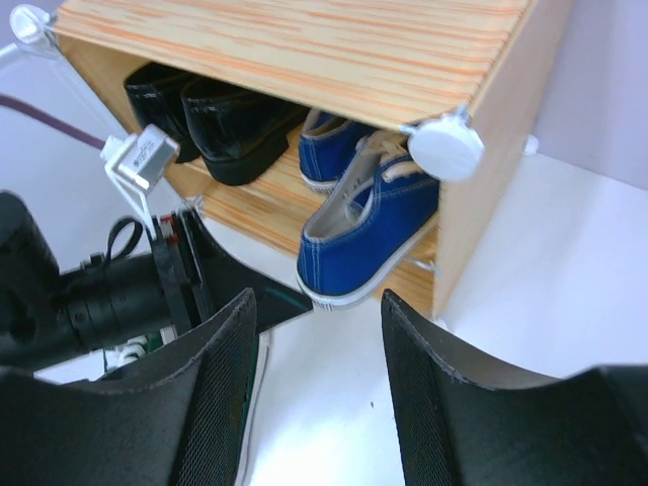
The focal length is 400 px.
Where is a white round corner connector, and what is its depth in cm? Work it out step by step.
Position in the image: (447, 147)
Edges: (422, 125), (473, 172)
Apparent size = √((473 - 422)² + (172 - 125)²) = 69 px
True size ≈ 3.6 cm
Distance = focal length · true size / apparent size = 400 · 3.6 / 69 = 20.9 cm
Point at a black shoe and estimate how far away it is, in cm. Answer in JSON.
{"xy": [239, 127], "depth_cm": 39.9}
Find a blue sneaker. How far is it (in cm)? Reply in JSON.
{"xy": [379, 212], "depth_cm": 30.8}
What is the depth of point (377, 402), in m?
0.447
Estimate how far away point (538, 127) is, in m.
0.544
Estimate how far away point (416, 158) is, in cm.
21.8
